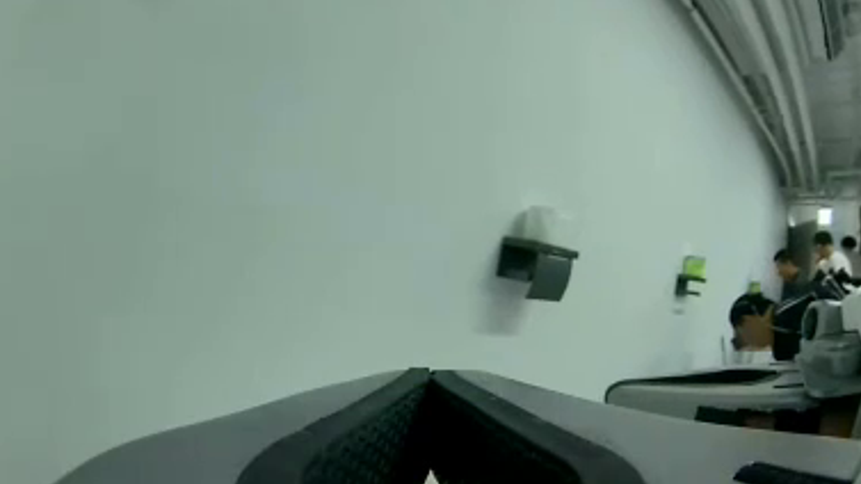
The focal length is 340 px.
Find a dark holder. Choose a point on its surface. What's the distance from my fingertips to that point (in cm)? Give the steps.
Where the fingertips would meet: pixel (448, 364), depth ≈ 11.0 cm
Dark holder: pixel (537, 263), depth ≈ 74.7 cm
Forward = object depth − fingertip depth = 74.7 − 11.0 = 63.7 cm
Right of the fingertips ≈ 24.6 cm
Down from the fingertips ≈ 7.8 cm
Total distance = √(forward² + right² + down²) = √(63.7² + 24.6² + 7.8²) = 68.7 cm
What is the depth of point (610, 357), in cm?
110.7
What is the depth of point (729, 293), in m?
1.97
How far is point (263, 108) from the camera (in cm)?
55.7
